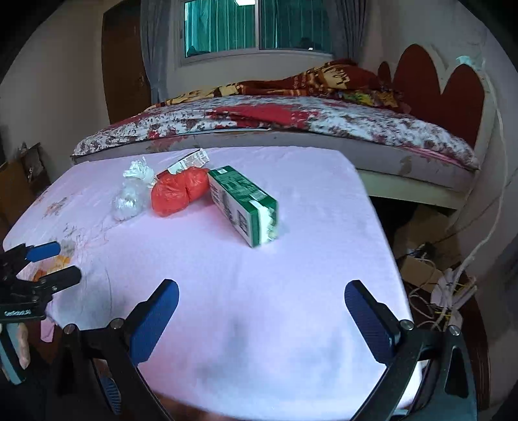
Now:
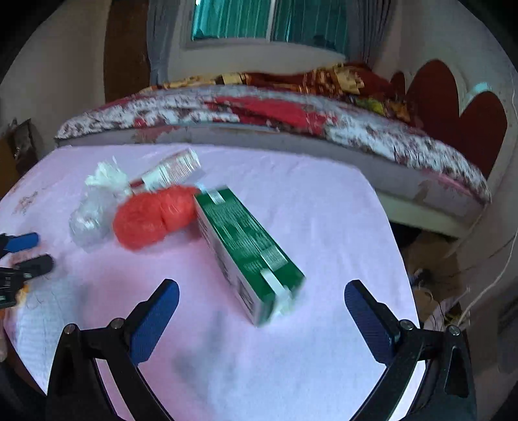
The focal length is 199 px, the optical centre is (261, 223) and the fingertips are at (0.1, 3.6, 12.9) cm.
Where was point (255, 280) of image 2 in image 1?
[246, 205]
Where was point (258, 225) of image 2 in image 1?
[248, 181]
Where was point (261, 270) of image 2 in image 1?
[250, 200]
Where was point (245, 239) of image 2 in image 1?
[241, 188]
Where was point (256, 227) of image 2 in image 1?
[247, 182]
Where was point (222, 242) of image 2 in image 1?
[227, 191]
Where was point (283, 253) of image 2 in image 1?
[264, 192]
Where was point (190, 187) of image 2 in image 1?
[204, 168]
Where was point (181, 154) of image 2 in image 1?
[194, 153]
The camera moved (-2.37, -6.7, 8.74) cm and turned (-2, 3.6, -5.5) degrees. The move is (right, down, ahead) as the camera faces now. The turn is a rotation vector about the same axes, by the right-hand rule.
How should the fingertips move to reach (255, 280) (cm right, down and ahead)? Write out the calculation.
Same point in image 1: (246, 205)
Lens distortion: small
Without the rotation = (246, 205) rotated by (2, -3.6, 5.5) degrees = (235, 196)
Shift in y = 196 - 280 = -84 px
Pixels from centre = 196 - 223 = -27 px
Depth = (focal length * move down - pixels from centre * move ahead) / shift = (199 * (-6.7) - (-27) * 8.74) / (-84) = (-1333.3 - (-235.98)) / (-84) = -1097.32 / (-84) = 13.1 cm
Right of the camera: about -0.3 cm
Down from the camera: about 3.9 cm
Offset = (right, down, depth) - fingertips = (-0.3, 3.9, 13.1) - (0.1, 3.6, 12.9) = (-0.4, 0.3, 0.2) cm
Between the fingers? yes
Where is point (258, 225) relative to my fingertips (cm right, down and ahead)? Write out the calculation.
Same point in image 1: (248, 181)
Lens distortion: small
Without the rotation = (248, 181) rotated by (2, -3.6, 5.5) degrees = (240, 172)
Shift in y = 172 - 225 = -53 px
Pixels from centre = 172 - 223 = -51 px
Depth = (focal length * move down - pixels from centre * move ahead) / shift = (199 * (-6.7) - (-51) * 8.74) / (-53) = (-1333.3 - (-445.74)) / (-53) = -887.56 / (-53) = 16.7 cm
Right of the camera = (x - centre x) * depth / focal length = (258 - 261) * 16.7 / 199 = -0.3 cm
Down from the camera = (y - centre y) * depth / focal length = (225 - 223) * 16.7 / 199 = 0.2 cm
Offset = (right, down, depth) - fingertips = (-0.3, 0.2, 16.7) - (0.1, 3.6, 12.9) = (-0.4, -3.4, 3.8) cm
Between the fingers? no
